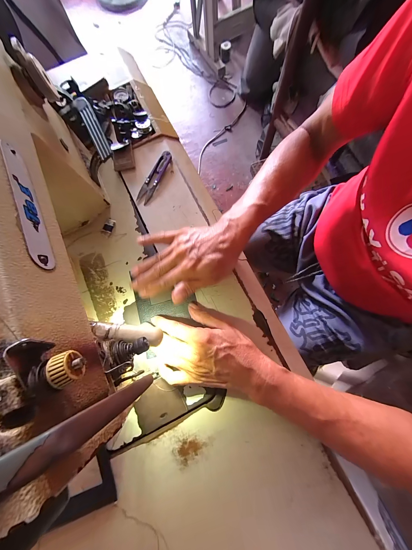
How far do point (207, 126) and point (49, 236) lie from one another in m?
1.527

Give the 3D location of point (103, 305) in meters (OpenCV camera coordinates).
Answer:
(-0.156, 0.047, 0.309)

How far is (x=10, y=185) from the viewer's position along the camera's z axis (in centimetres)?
13.6

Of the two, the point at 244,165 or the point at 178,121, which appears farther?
the point at 178,121

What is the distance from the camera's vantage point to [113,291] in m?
0.312

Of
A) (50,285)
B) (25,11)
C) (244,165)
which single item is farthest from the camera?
(244,165)

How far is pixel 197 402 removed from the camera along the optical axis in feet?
0.890

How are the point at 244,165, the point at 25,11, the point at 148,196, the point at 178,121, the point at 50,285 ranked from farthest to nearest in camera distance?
the point at 178,121, the point at 244,165, the point at 25,11, the point at 148,196, the point at 50,285

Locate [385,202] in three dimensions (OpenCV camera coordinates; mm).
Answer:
(215, -87, 243)

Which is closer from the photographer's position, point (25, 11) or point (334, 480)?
point (334, 480)

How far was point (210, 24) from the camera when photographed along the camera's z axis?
3.810 ft

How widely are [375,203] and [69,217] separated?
424mm

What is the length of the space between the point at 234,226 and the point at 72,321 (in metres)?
0.213

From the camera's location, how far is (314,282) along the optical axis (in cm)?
46.3

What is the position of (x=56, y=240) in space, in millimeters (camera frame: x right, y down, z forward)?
(-116, -26, 157)

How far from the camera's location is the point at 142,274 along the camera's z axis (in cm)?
29.9

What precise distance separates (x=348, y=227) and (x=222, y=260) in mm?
241

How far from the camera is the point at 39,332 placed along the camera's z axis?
0.107 m

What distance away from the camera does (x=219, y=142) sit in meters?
1.266

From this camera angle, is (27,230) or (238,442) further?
(238,442)

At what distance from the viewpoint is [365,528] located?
23.6 centimetres

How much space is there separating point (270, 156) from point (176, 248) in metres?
0.213

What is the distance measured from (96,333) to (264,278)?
98.7 centimetres
